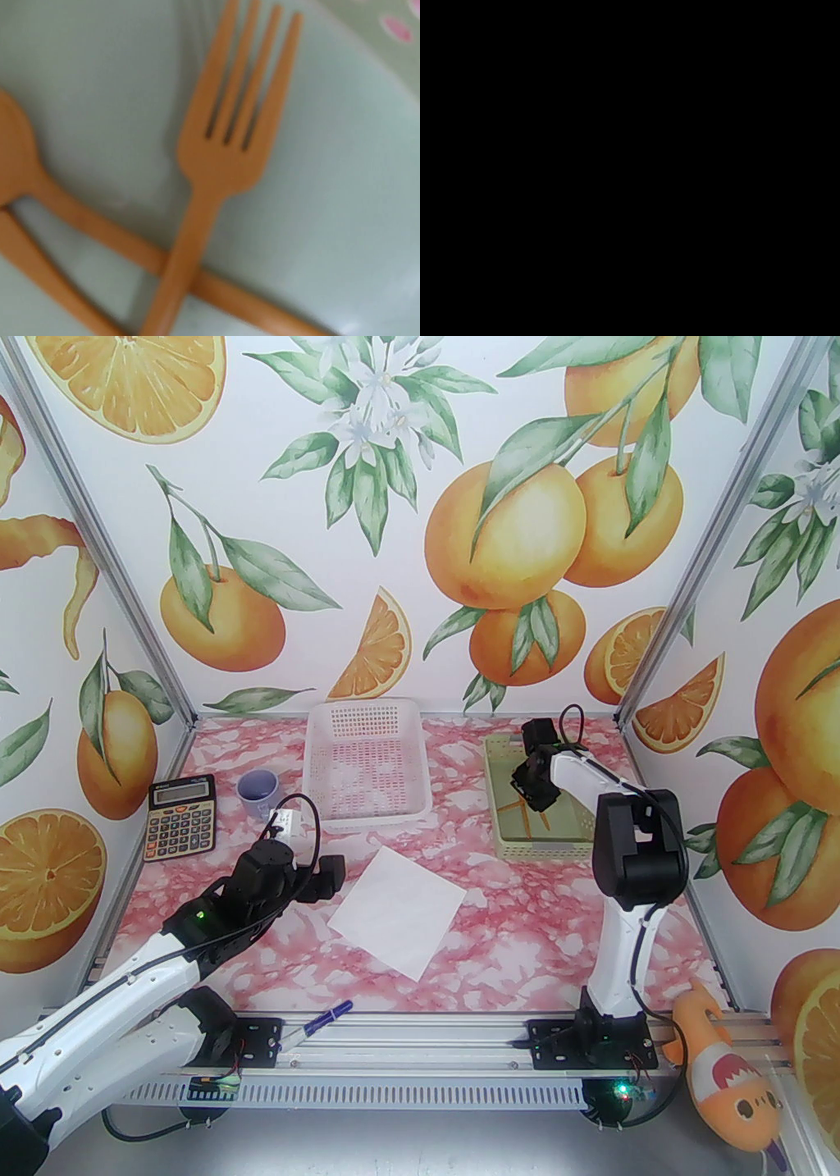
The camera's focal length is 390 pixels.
1. Is the gap between the camera and the orange-brown fork at x=226, y=137 smaller than 20 cm?
(a) No (b) Yes
(b)
2. How far is the point at x=4, y=185 from me, looking through this camera?
(a) 16.8 cm (b) 10.0 cm (c) 5.9 cm
(b)
3. I'd like the distance from the camera to the point at x=88, y=292.
(a) 23.8 cm (b) 16.3 cm (c) 34.9 cm (d) 11.1 cm
(d)
4. What's the range from the camera to the point at x=119, y=331?
(a) 11.1 cm (b) 6.4 cm
(a)
